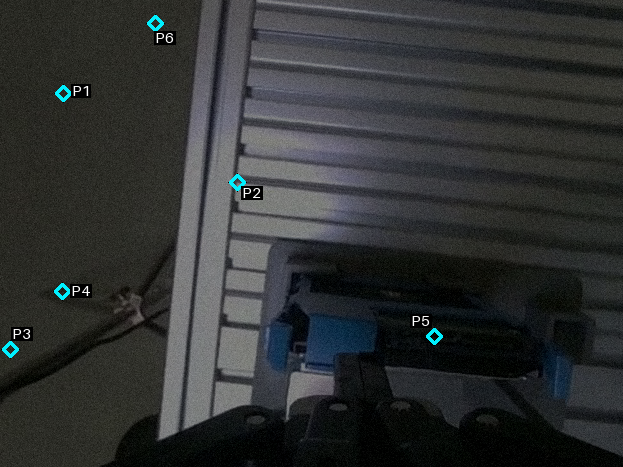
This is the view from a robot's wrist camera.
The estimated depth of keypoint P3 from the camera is 119 cm.
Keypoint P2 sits 36 cm from the camera.
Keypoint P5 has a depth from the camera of 20 cm.
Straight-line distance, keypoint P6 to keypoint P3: 82 cm.
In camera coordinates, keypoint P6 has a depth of 114 cm.
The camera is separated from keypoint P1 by 116 cm.
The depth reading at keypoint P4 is 118 cm.
